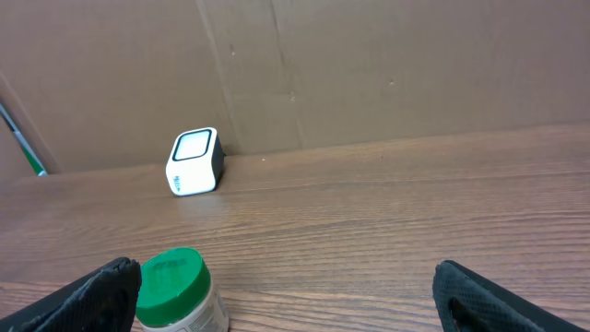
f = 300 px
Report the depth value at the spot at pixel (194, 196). 56.2 centimetres, roughly.
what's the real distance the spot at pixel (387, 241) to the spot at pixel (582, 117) It comes to 46.4 centimetres.
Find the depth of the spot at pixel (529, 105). Roughly 53.1 centimetres from the viewpoint.
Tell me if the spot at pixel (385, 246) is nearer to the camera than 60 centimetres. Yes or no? yes
